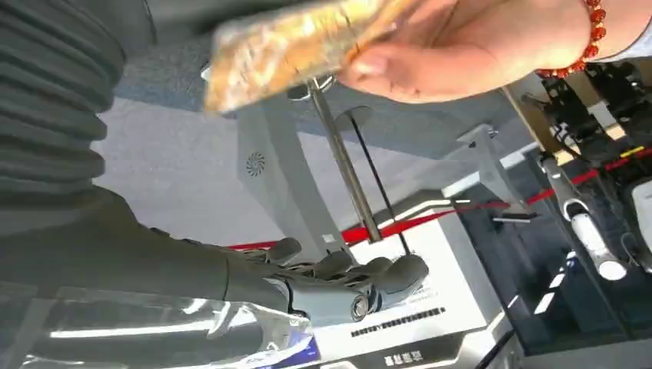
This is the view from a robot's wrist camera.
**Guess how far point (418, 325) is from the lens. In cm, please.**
534.7cm

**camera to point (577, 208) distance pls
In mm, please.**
1537mm

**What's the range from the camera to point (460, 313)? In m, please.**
5.026m

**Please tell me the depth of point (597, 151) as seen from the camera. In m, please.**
1.441m

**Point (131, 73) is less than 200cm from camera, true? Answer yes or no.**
yes

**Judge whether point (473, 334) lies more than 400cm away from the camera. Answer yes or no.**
yes

